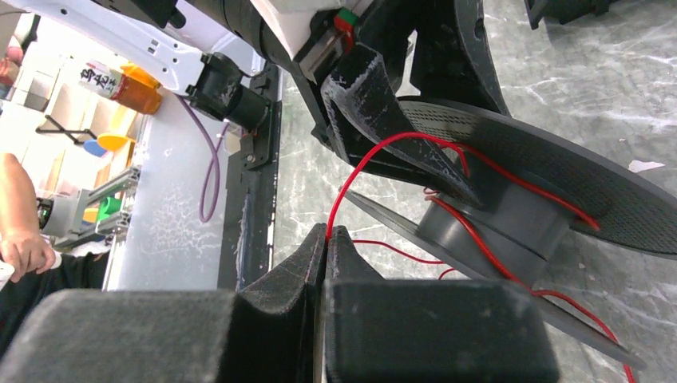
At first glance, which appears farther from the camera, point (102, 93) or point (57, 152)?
point (57, 152)

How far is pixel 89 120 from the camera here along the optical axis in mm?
2430

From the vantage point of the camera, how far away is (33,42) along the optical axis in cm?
226.9

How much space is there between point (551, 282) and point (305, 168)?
33.7 cm

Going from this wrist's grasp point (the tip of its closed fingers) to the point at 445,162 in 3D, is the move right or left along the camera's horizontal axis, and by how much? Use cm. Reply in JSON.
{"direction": "right", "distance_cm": 5.5}

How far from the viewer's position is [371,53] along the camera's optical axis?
0.12 meters

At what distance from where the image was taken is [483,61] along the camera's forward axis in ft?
0.53

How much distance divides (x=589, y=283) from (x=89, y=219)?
46.62 inches

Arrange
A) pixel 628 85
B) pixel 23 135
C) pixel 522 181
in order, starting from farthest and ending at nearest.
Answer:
1. pixel 23 135
2. pixel 628 85
3. pixel 522 181

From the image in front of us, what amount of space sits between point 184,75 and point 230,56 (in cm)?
31.8

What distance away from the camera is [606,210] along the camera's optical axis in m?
0.17

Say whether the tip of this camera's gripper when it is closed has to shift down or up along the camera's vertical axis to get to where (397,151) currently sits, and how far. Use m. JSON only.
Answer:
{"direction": "up", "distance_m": 0.036}

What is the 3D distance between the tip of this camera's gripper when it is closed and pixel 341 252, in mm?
44

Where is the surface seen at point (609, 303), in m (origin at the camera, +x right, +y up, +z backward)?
(0.201, -0.086, -0.260)

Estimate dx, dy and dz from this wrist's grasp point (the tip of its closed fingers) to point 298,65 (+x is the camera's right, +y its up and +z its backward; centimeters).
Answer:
(-1.1, 6.5, 2.0)

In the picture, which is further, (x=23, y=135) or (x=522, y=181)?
(x=23, y=135)

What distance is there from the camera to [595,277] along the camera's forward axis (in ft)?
0.88

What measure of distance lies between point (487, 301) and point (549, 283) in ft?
1.00

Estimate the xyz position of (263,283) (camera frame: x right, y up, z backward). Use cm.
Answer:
(-2.0, -2.3, -8.4)

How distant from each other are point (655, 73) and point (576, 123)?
67 millimetres

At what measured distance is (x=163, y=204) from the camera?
2.432ft

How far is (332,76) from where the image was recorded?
0.393 feet

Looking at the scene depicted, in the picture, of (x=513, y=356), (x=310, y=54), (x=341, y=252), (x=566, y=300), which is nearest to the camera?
(x=513, y=356)

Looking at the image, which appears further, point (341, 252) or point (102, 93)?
point (102, 93)

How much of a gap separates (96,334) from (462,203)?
19.5 centimetres

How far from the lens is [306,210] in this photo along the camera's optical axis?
481mm

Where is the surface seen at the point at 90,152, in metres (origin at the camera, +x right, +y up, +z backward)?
(-1.764, 0.257, -2.379)
